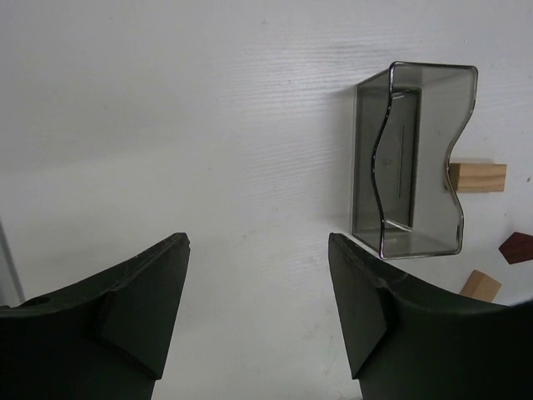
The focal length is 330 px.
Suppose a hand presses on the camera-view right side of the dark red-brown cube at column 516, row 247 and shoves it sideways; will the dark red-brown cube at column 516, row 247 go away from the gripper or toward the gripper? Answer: toward the gripper
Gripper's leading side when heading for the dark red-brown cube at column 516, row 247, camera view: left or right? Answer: right
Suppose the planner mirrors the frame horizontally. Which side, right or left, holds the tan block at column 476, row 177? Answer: left
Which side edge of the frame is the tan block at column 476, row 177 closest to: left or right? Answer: right
